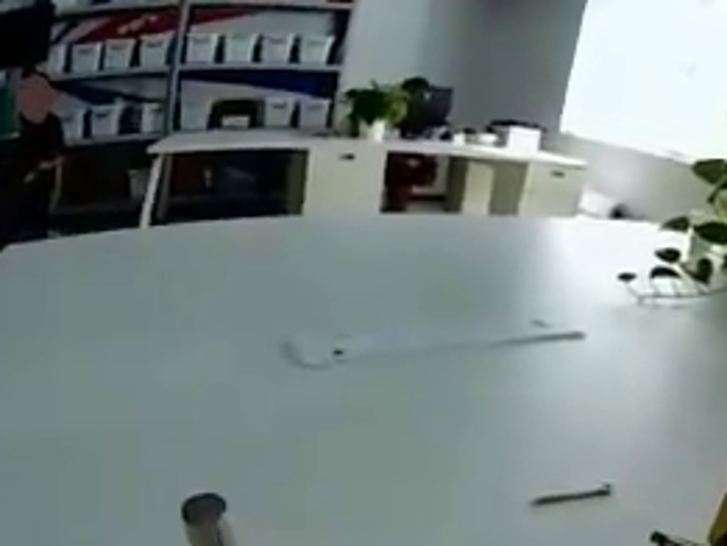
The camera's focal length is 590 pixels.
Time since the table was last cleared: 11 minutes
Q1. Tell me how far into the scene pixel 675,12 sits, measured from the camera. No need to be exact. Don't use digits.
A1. three hundred twenty-four centimetres

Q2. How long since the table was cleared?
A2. 11 minutes

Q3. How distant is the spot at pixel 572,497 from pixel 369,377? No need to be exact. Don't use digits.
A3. twenty centimetres

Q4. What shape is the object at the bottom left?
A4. A short cylinder

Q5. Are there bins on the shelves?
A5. Yes, there are white bins on the shelves.

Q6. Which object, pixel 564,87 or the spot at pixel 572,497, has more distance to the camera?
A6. pixel 564,87

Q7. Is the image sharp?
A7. No, the image is blurry and lacks fine detail.

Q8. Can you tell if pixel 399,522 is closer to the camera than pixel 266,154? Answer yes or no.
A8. yes

